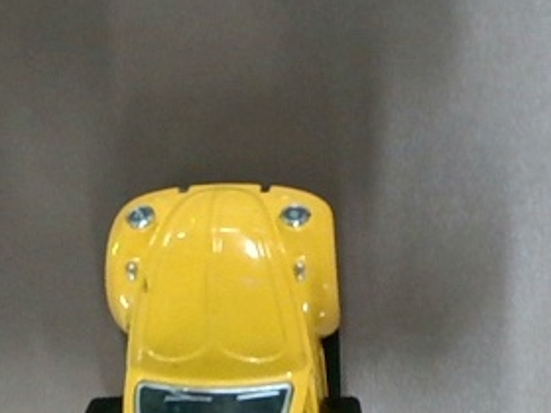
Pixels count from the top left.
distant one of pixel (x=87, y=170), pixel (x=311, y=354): pixel (x=87, y=170)
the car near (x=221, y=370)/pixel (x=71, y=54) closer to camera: car near (x=221, y=370)
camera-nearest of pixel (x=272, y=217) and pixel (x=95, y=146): pixel (x=272, y=217)
